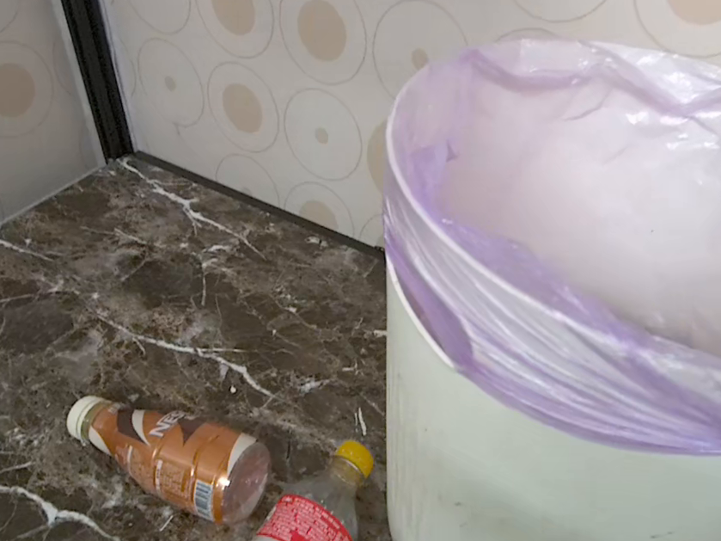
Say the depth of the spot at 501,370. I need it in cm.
20.6
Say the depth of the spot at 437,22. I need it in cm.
52.8
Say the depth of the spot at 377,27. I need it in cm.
56.3
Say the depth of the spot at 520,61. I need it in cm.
34.2
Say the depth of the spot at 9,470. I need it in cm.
46.6
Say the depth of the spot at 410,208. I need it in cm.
22.1
